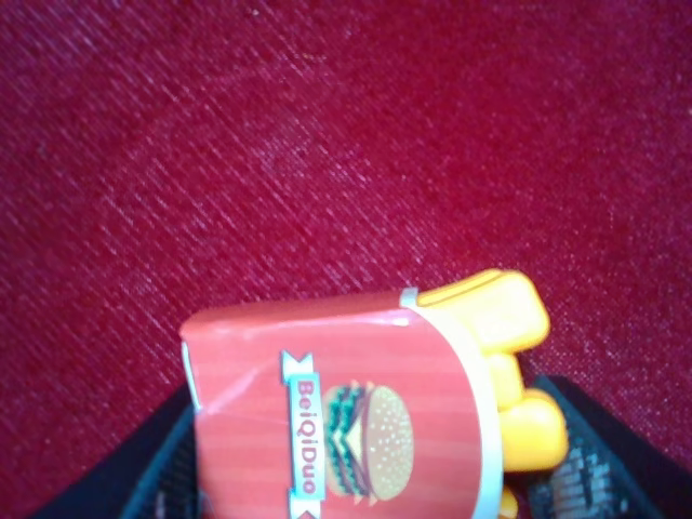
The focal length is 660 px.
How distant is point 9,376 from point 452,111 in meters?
0.10

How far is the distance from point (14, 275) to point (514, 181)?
9.9 cm

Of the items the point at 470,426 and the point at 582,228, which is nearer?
the point at 470,426

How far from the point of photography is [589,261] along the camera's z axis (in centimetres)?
12.7

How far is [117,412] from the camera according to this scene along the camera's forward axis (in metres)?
0.13

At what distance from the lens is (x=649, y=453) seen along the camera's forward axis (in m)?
0.08

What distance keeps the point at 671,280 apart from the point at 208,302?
0.09 metres

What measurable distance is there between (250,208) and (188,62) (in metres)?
0.03

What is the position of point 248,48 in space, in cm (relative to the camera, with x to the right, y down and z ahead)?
(-1.9, -4.1, 12.7)

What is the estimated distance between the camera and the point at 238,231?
0.13m

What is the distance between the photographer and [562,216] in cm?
12.7

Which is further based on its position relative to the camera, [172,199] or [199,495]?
[172,199]

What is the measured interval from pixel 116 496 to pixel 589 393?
91 millimetres

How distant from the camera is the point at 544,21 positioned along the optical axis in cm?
12.6

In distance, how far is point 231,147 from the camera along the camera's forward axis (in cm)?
12.9

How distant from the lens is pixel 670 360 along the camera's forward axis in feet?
0.42

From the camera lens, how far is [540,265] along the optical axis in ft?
0.42

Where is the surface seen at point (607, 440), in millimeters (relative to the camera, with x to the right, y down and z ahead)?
(33, 23, 85)

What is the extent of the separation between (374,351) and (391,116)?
54 mm

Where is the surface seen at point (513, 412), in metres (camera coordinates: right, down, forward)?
(0.024, 0.022, 0.098)
